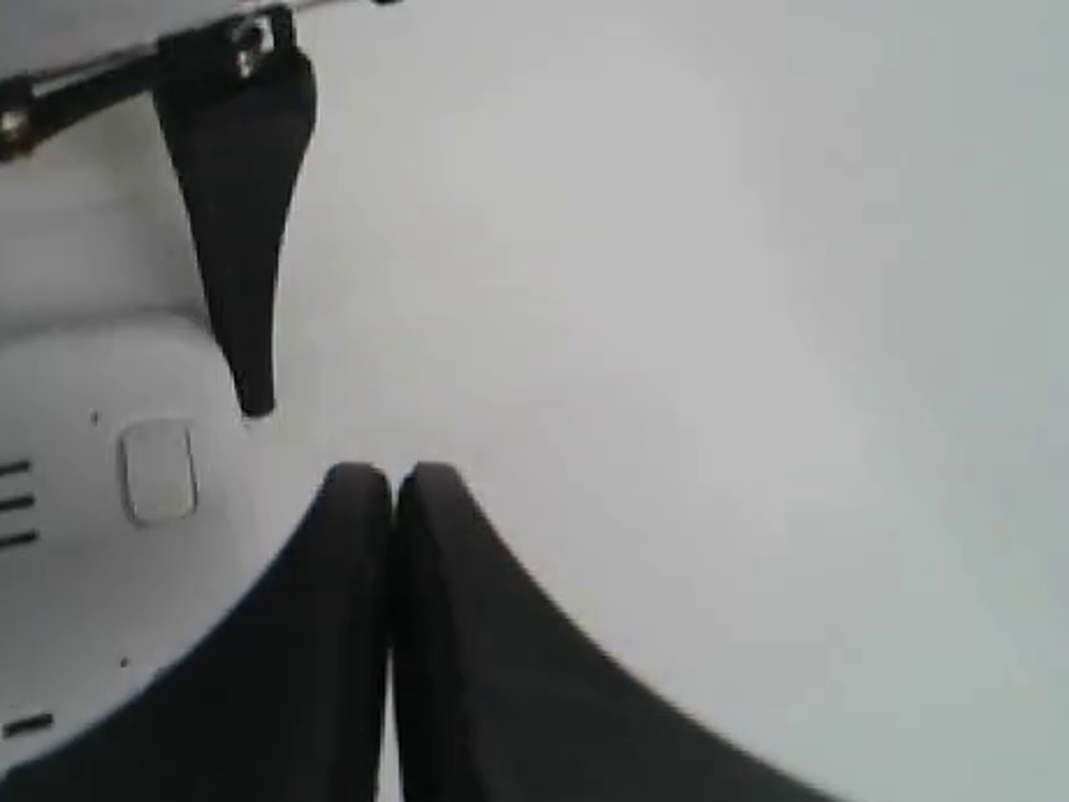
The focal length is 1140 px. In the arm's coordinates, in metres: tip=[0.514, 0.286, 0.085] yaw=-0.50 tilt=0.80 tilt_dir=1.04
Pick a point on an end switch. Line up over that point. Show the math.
End switch: pixel (161, 469)
Where the gripper would land: (352, 705)
Error right in the picture ≈ -0.036 m
Error up in the picture ≈ 0.036 m
Picture right, in the arm's axes = (cos(yaw), sin(yaw)) = (cos(-0.50), sin(-0.50)) = (0.878, -0.479)
Picture up, in the arm's axes = (-sin(yaw), cos(yaw)) = (0.479, 0.878)
Move = error right × picture right + error up × picture up = -0.036 × (0.878, -0.479) + 0.036 × (0.479, 0.878) = (-0.014, 0.049) m
Target = tip + move = (0.514, 0.286) + (-0.014, 0.049) = (0.500, 0.335) m
Distance to move = √((-0.014)² + 0.049²) = 0.051 m
Already lined up (within 0.02 m)? 0.051 ≥ 0.02, so no
